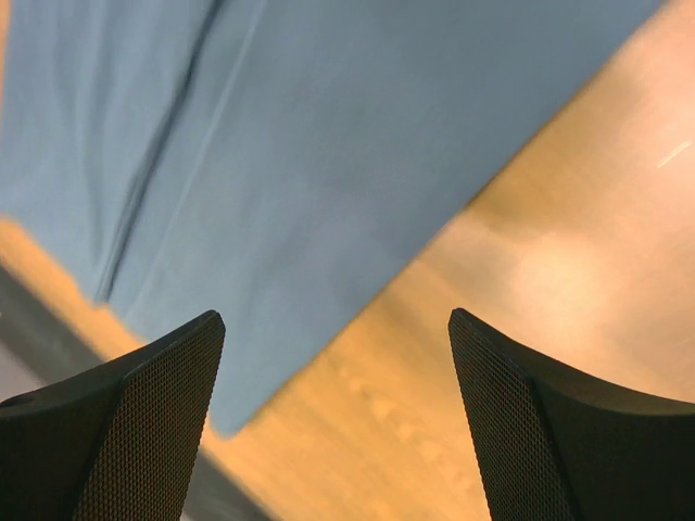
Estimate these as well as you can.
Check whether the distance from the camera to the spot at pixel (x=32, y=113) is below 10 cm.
No
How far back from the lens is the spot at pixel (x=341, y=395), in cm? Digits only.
26.7
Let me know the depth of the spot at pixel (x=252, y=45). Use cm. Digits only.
19.2
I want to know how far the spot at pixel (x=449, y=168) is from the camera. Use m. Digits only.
0.181
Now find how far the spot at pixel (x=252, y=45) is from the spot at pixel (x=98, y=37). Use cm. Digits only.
9.7
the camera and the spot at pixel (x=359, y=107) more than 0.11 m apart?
Yes
